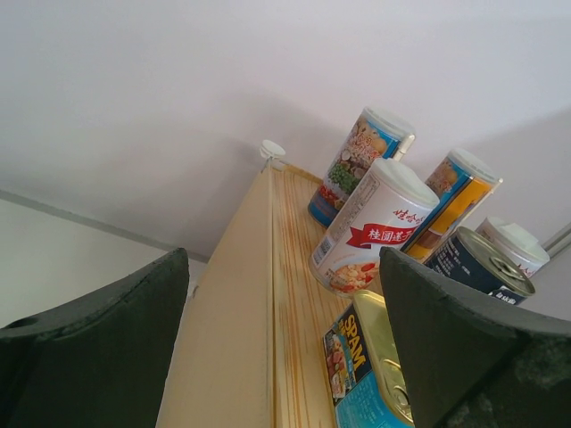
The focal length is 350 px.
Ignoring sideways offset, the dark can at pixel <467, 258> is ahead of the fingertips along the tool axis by 6 centimeters.
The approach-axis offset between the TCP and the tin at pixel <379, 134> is 22 centimeters.
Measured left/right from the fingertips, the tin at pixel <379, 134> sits 10 centimeters to the right.
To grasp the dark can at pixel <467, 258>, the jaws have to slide right.
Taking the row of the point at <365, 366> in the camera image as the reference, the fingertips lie above it.
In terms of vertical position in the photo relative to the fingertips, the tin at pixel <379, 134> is further up.
